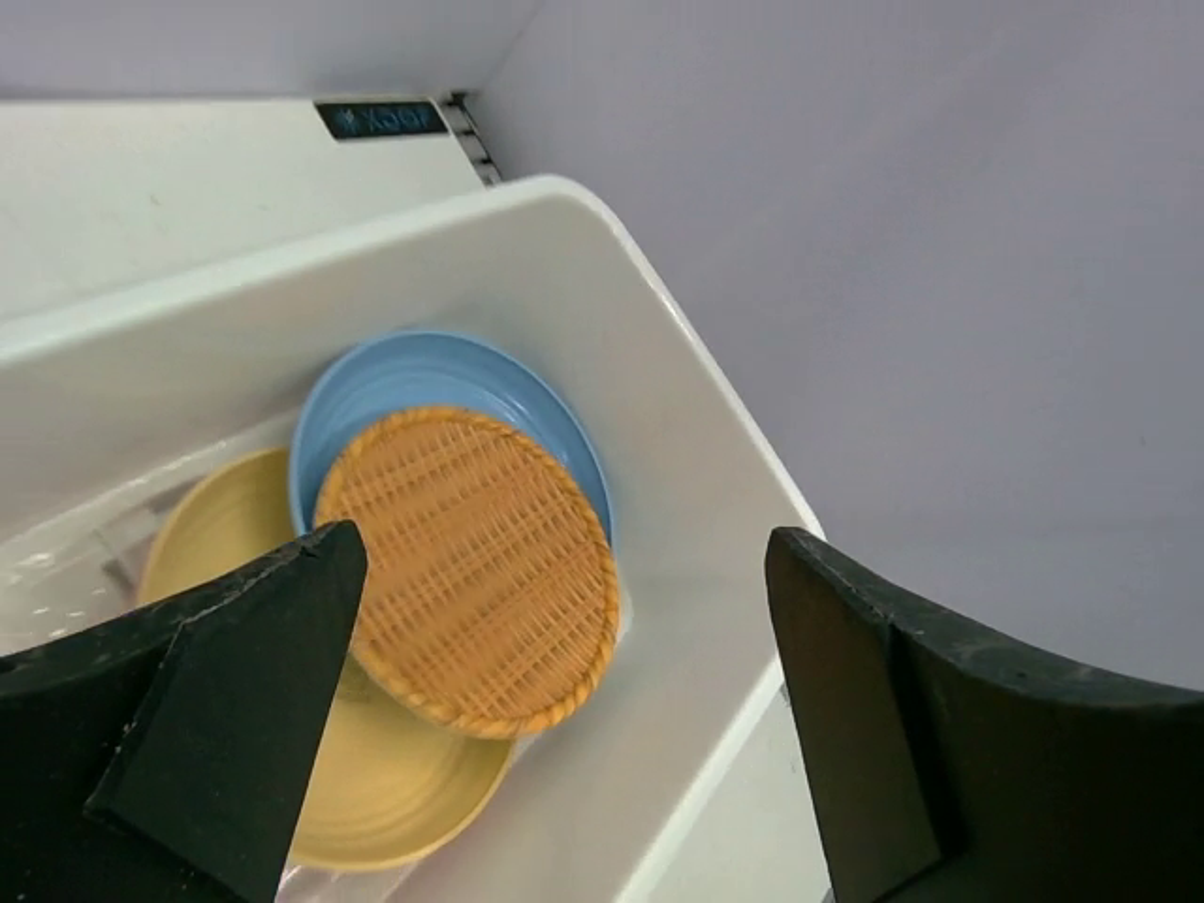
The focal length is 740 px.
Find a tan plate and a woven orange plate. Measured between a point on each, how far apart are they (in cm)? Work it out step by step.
Tan plate: at (399, 781), depth ≈ 34.0 cm
Woven orange plate: at (486, 625), depth ≈ 36.0 cm
Offset across the image ≈ 7.8 cm
Depth offset = 36.0 - 34.0 = 2.0 cm
Straight-line distance = √(offset across the image² + depth offset²) = √(7.8² + 2.0²) = 8.1 cm
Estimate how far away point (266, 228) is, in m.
0.453
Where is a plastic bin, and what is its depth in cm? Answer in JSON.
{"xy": [140, 386], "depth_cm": 27.0}
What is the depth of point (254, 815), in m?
0.104
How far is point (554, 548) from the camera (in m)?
0.407
